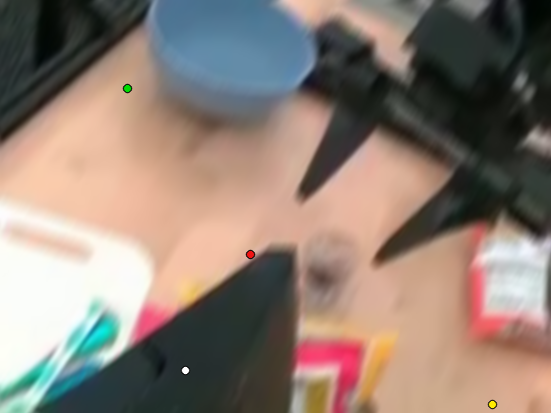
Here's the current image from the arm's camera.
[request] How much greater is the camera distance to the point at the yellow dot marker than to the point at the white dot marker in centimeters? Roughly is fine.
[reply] 51 centimetres
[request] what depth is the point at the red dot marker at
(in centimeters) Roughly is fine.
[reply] 60 centimetres
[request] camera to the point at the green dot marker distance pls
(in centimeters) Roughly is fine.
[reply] 68 centimetres
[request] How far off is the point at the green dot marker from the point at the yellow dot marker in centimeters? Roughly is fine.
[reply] 41 centimetres
